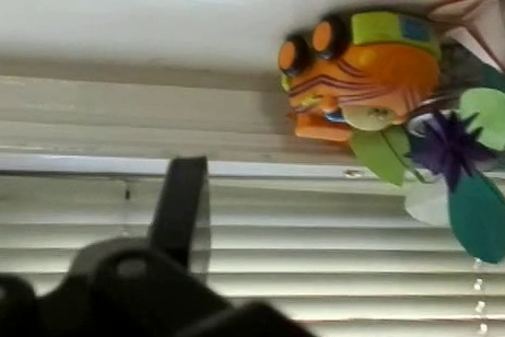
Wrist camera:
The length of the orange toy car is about twelve centimetres.
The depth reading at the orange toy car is fifty-three centimetres.
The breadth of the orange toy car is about eight centimetres.
